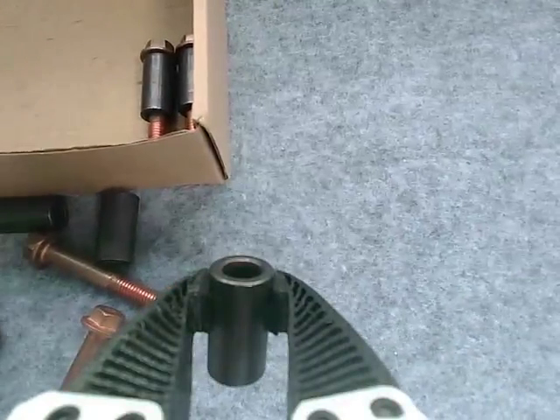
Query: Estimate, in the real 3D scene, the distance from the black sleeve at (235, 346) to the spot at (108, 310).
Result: approx. 3.7 in
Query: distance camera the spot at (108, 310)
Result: approx. 7.2 in
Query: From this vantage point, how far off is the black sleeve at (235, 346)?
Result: approx. 4.6 in
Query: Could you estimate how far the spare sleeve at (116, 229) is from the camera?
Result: approx. 7.5 in
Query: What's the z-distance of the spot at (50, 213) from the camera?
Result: approx. 7.6 in
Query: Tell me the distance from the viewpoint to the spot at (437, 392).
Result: approx. 7.1 in
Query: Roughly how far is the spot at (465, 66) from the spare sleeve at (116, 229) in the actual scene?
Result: approx. 8.2 in
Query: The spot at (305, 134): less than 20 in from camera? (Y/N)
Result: Y
